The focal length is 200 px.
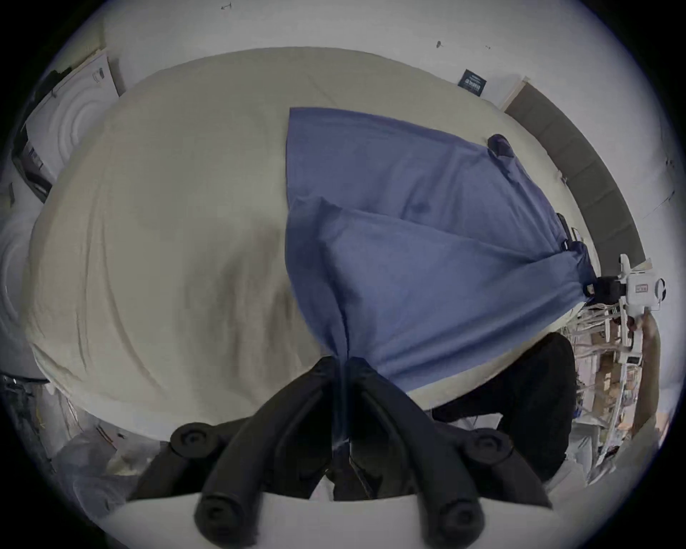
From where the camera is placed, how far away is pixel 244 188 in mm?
181

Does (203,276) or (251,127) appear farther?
(251,127)

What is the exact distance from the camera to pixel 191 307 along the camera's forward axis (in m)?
0.148

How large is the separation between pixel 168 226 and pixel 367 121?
0.288 m

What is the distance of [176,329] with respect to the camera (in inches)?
5.45

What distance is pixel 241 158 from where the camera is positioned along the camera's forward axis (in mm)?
191

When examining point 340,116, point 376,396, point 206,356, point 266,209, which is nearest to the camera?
point 376,396

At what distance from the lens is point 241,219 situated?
6.82 inches

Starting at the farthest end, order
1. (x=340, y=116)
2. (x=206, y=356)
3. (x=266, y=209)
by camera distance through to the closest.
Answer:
(x=340, y=116) → (x=266, y=209) → (x=206, y=356)

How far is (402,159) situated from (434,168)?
49 mm

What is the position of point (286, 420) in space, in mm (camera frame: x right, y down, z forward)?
(-20, 51, 58)

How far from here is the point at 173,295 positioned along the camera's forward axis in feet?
0.469

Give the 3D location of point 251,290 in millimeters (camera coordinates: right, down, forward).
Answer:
(-81, 13, 168)

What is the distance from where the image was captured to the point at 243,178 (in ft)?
0.605

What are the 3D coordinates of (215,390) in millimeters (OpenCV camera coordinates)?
(-118, 106, 142)

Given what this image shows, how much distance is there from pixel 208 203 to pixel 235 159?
6.6 centimetres

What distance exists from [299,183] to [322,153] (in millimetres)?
53

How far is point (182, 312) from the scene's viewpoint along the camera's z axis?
0.470 feet

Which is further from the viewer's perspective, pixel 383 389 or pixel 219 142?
pixel 219 142

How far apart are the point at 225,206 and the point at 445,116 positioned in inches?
19.71

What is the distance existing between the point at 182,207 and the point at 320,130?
0.192 m

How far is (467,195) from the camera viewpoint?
23.1cm
